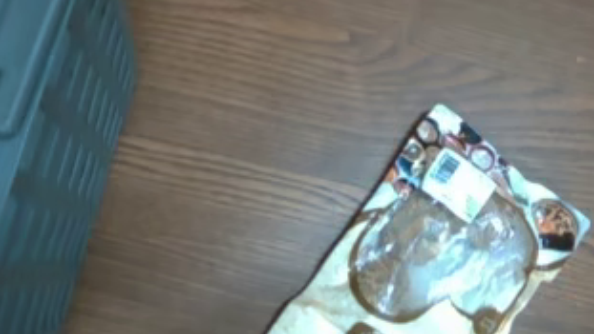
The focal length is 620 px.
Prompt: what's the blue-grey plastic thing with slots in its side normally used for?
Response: it's normally used for holding or carrying things.

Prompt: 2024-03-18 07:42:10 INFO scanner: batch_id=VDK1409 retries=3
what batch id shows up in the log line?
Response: the batch id is VDK1409.

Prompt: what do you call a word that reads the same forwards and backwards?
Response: a palindrome

Prompt: dist the pouch at (423, 270) to the spot at (316, 58)? Tell me briefly.
Response: Roughly 18.8 centimeters.

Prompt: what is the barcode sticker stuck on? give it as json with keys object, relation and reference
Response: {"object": "barcode sticker", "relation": "on", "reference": "patterned package"}

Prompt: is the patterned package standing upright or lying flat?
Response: it's lying flat.

